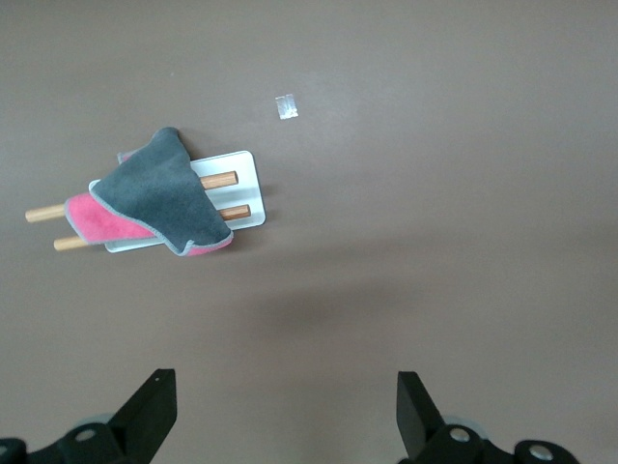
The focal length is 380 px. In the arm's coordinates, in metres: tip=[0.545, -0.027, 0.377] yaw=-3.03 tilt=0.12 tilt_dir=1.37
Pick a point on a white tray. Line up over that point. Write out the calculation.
White tray: pixel (245, 192)
Where the gripper would land: (315, 224)
Error right in the picture ~ -0.096 m
Error up in the picture ~ 0.047 m
Picture right, in the arm's axes = (cos(yaw), sin(yaw)) = (cos(-3.03), sin(-3.03)) = (-0.994, -0.111)
Picture up, in the arm's axes = (-sin(yaw), cos(yaw)) = (0.111, -0.994)
Move = error right * picture right + error up * picture up = -0.096 * (-0.994, -0.111) + 0.047 * (0.111, -0.994) = (0.101, -0.036) m
New position = tip + move = (0.545, -0.027) + (0.101, -0.036) = (0.646, -0.063) m
Length of the move = sqrt(0.101**2 + (-0.036)**2) = 0.107 m
Already lined up (within 0.02 m)? 0.107 >= 0.02, so no
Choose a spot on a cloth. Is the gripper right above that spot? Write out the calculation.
Cloth: pixel (153, 195)
Where the gripper would land: (315, 224)
Error right in the picture ~ -0.170 m
Error up in the picture ~ 0.057 m
Picture right, in the arm's axes = (cos(yaw), sin(yaw)) = (cos(-3.03), sin(-3.03)) = (-0.994, -0.111)
Picture up, in the arm's axes = (-sin(yaw), cos(yaw)) = (0.111, -0.994)
Move = error right * picture right + error up * picture up = -0.170 * (-0.994, -0.111) + 0.057 * (0.111, -0.994) = (0.175, -0.038) m
New position = tip + move = (0.545, -0.027) + (0.175, -0.038) = (0.720, -0.065) m
Length of the move = sqrt(0.175**2 + (-0.038)**2) = 0.179 m
Lined up (within 0.02 m)? 0.179 >= 0.02, so no
